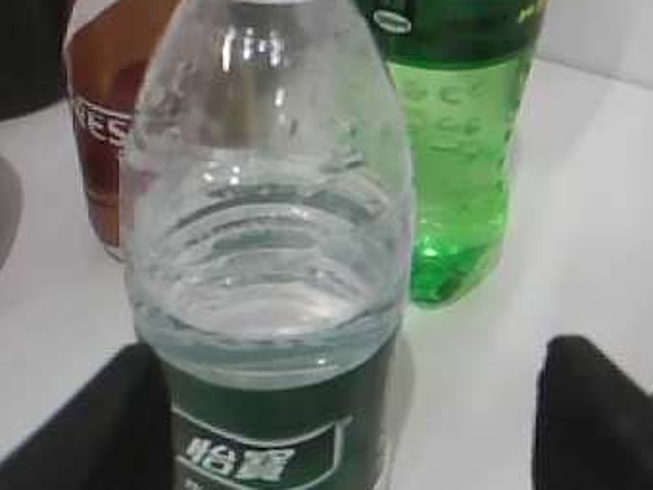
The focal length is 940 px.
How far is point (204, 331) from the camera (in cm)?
15.9
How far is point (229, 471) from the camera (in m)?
0.179
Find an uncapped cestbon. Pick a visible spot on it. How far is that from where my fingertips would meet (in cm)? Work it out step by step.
Where the fingertips would meet: at (360, 416), depth ~ 12.1 cm
Uncapped cestbon: at (267, 216), depth ~ 15.6 cm
Forward = object depth - fingertip depth = 15.6 - 12.1 = 3.5 cm
Right of the fingertips ~ -1.6 cm
Down from the fingertips ~ -2.6 cm
Straight-line distance = sqrt(forward**2 + right**2 + down**2) = sqrt(3.5**2 + (-1.6)**2 + (-2.6)**2) = 4.6 cm
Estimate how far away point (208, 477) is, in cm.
18.2
